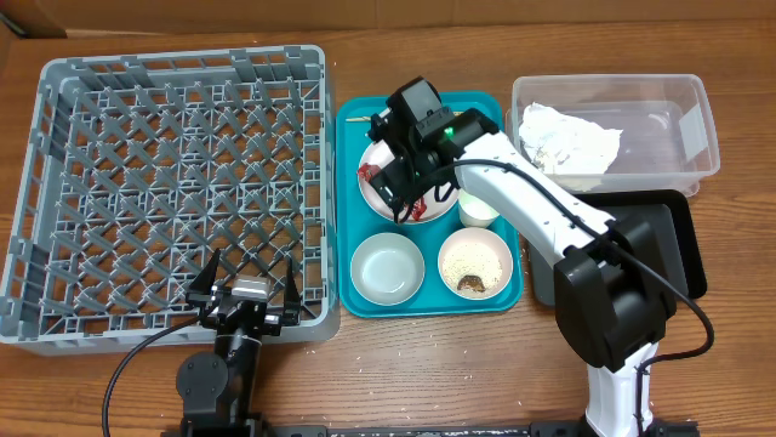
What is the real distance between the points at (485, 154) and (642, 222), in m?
0.174
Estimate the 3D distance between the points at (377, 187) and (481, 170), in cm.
24.7
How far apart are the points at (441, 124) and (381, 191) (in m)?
0.161
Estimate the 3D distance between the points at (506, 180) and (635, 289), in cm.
15.9
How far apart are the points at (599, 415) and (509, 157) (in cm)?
32.8
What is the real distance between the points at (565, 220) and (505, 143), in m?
0.122
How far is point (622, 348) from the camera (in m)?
0.504
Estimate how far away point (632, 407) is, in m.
0.604
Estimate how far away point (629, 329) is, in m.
0.501
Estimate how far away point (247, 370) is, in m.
0.685
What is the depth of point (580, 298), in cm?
47.1
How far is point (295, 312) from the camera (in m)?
0.730
